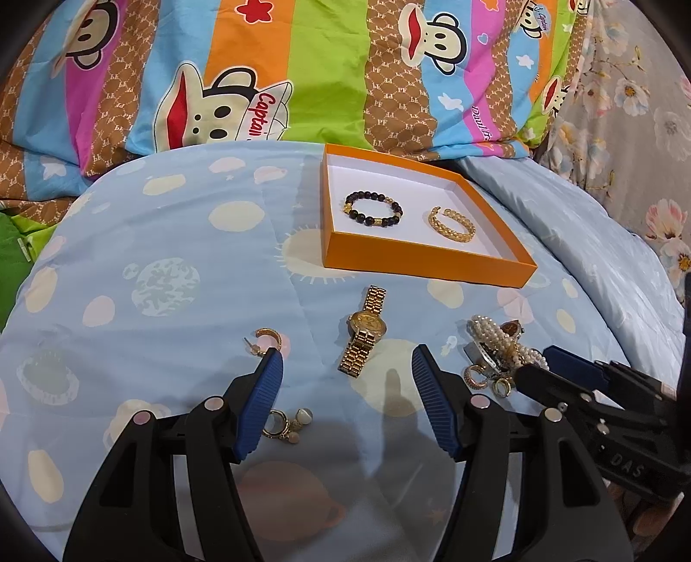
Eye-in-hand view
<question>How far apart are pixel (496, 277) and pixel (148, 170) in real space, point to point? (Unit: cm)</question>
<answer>40.7 cm</answer>
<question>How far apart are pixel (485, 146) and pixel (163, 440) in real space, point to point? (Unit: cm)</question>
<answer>68.2 cm</answer>
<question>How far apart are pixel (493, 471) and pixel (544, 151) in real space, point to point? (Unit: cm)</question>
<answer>125.1 cm</answer>
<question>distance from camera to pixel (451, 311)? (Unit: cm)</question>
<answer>18.9 cm</answer>
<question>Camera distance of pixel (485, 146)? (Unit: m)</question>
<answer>0.496 m</answer>
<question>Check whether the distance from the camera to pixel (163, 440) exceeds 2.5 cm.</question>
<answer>yes</answer>
